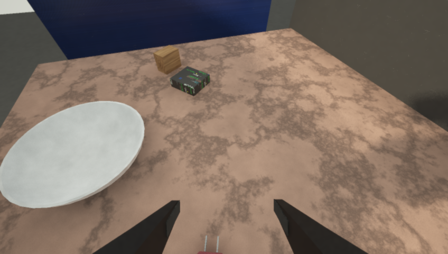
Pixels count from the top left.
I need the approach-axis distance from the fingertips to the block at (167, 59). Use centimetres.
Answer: 24.8 centimetres
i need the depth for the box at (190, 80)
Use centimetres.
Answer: 35.9 centimetres
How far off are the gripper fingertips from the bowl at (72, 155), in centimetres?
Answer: 25.5 centimetres
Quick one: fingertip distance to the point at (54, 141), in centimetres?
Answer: 28.2 centimetres
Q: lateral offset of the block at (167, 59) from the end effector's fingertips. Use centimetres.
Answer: left 12.8 centimetres
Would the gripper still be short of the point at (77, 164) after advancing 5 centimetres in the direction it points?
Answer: yes
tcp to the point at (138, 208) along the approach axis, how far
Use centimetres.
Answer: 7.1 centimetres
